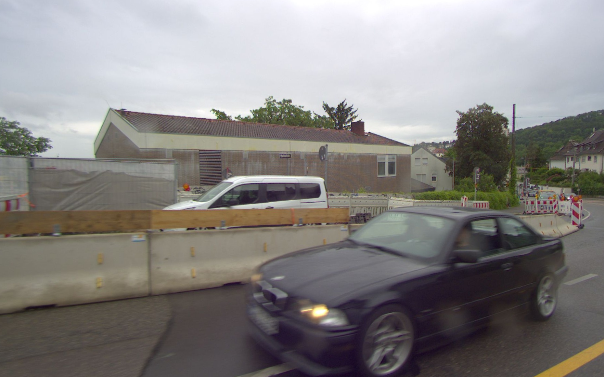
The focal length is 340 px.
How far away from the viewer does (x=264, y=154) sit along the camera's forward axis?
23.5 metres

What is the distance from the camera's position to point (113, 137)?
21.8m

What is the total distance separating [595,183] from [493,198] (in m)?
50.2

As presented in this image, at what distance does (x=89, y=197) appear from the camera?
30.4 ft

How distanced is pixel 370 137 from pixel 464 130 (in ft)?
96.6

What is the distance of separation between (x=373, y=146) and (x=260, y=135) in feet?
42.5

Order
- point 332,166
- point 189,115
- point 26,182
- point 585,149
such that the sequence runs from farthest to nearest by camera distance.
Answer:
point 585,149
point 332,166
point 189,115
point 26,182

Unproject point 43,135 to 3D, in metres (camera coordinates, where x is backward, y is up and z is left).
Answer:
(-31.81, 4.71, 23.85)

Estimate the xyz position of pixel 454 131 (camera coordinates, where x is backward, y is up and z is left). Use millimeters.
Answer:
(-55783, 9184, -25570)

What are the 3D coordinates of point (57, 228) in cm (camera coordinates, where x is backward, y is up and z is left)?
(-435, -49, 310)

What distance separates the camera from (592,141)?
242ft

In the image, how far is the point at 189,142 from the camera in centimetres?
1998

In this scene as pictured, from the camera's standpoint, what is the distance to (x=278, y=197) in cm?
928

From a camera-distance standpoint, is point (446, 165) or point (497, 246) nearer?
point (497, 246)

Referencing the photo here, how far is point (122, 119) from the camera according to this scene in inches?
787

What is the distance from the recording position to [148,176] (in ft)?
31.9

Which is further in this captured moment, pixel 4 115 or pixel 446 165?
pixel 446 165

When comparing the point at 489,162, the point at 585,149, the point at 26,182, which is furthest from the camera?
the point at 585,149

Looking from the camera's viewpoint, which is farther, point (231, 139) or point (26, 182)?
point (231, 139)

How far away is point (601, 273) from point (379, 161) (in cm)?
2787

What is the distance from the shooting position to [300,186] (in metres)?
9.60

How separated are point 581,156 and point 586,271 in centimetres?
9243

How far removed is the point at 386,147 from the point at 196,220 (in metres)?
30.1
